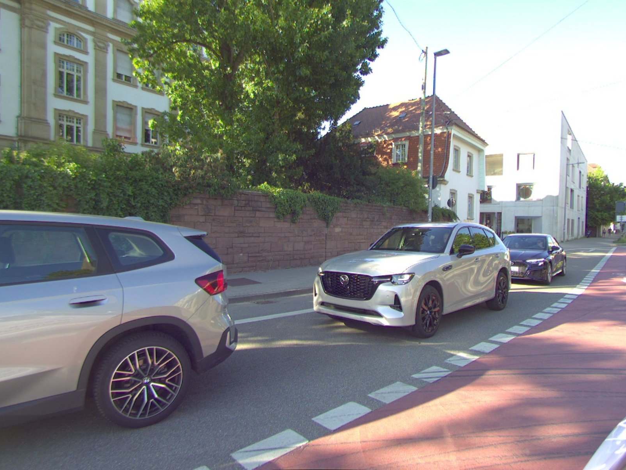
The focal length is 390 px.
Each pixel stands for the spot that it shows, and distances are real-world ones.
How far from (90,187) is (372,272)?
7026 millimetres

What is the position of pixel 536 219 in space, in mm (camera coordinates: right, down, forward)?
(24666, -1629, 42451)

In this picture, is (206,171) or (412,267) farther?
(206,171)

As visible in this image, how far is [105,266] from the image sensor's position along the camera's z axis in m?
2.98

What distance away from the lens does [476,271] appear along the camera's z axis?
667 centimetres

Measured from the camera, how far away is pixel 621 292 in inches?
362

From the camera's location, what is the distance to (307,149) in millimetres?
18031

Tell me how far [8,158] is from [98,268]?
24.9 ft

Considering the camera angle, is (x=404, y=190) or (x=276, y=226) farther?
(x=404, y=190)

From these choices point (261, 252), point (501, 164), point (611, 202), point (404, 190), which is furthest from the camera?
point (611, 202)

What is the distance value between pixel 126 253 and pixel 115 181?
6643 mm

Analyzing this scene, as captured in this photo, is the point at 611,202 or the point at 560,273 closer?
the point at 560,273

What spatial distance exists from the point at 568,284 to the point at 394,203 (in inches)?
364

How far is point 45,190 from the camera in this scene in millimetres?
8401

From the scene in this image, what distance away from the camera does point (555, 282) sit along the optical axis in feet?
36.1

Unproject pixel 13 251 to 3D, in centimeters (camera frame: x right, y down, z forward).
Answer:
(-249, 13, 327)

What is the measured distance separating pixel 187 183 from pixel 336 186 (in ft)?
31.1

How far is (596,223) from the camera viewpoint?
66775mm

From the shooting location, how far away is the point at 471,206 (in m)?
30.6

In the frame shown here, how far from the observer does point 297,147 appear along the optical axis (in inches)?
554

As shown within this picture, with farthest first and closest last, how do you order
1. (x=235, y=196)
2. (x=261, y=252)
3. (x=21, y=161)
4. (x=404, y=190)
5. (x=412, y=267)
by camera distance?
1. (x=404, y=190)
2. (x=261, y=252)
3. (x=235, y=196)
4. (x=21, y=161)
5. (x=412, y=267)

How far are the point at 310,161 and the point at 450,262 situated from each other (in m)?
12.0

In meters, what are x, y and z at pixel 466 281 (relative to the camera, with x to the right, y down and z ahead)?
(2.53, 0.73, 6.36)
